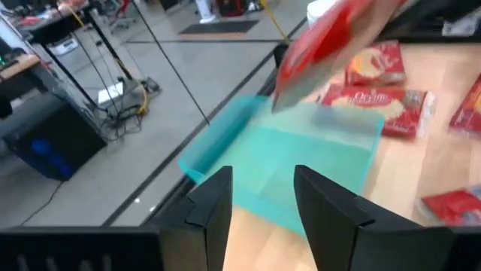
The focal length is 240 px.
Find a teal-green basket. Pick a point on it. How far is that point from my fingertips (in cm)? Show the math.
Where the fingertips would meet: pixel (265, 180), depth ≈ 11.0 cm
Teal-green basket: pixel (323, 138), depth ≈ 41.2 cm
Ahead = object depth - fingertip depth = 41.2 - 11.0 = 30.2 cm
Right of the fingertips ≈ 12.7 cm
Down from the fingertips ≈ -1.9 cm
Distance = √(ahead² + right² + down²) = √(30.2² + 12.7² + (-1.9)²) = 32.8 cm
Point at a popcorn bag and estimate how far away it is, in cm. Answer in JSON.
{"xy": [374, 68], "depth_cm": 49.1}
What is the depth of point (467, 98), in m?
0.38
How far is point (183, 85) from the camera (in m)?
2.79
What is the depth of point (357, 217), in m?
0.06
